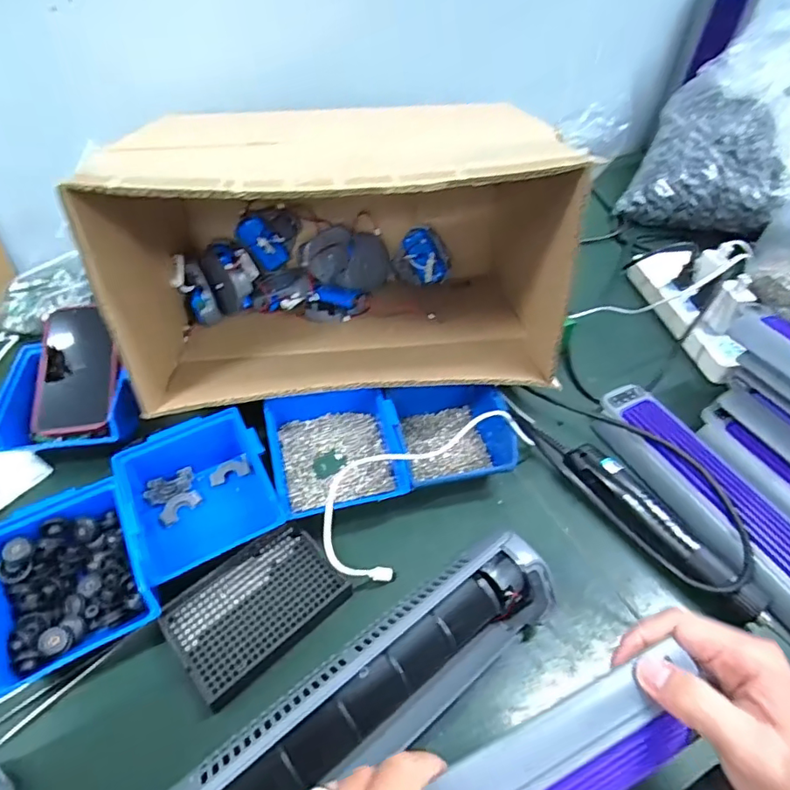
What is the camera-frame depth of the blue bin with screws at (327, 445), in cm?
51.8
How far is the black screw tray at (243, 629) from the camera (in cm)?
44.3
